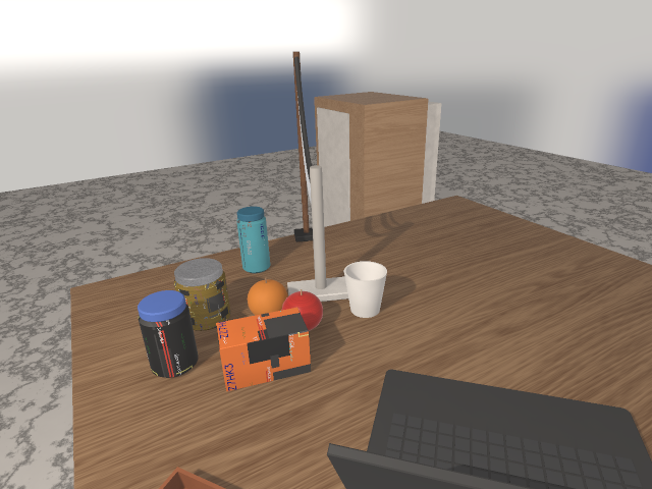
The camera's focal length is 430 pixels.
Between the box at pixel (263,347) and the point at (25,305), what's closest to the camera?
box at pixel (263,347)
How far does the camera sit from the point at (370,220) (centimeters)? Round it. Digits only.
119
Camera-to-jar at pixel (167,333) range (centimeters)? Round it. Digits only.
60
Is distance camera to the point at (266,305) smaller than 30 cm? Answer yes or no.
no
